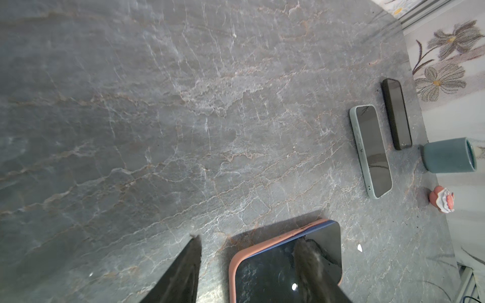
Suppose a fan blew on the dark phone from the side that faces the centre of the picture. Which way would it get pushed, left or right? Answer in JSON. Answer: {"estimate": "right"}
To set a cup down right next to the dark phone, which side of the image should it go on, right or left? Answer in JSON. Answer: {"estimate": "right"}
